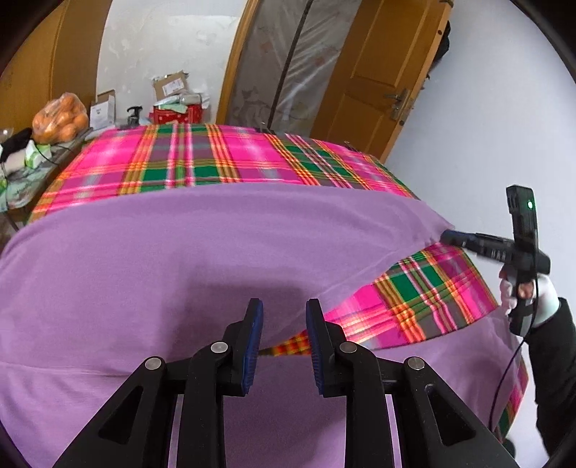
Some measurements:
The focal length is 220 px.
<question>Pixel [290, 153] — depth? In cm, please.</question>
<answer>Looks like 41.8 cm.</answer>
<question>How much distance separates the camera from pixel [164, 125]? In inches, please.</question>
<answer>It's roughly 15.4 in from the lens.</answer>
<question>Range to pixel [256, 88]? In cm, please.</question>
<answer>Its depth is about 140.9 cm.</answer>
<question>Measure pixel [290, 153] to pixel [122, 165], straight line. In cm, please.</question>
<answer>approx 31.2 cm</answer>
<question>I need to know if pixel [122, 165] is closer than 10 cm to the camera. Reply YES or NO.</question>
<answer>NO</answer>
